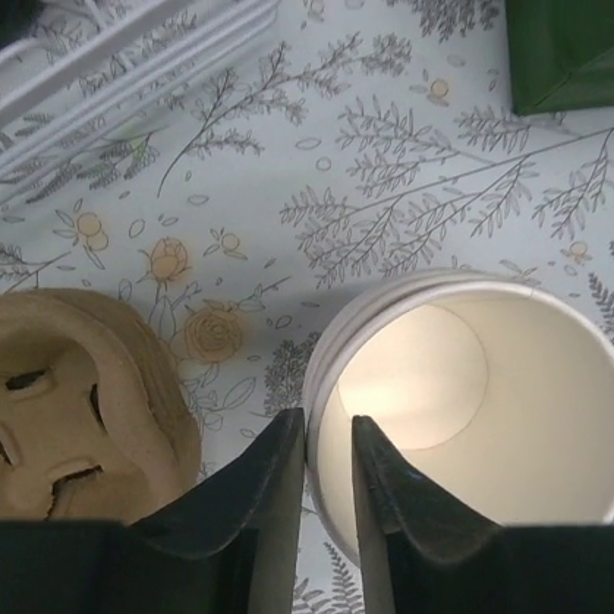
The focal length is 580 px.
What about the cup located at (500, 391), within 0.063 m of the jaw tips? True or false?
False.
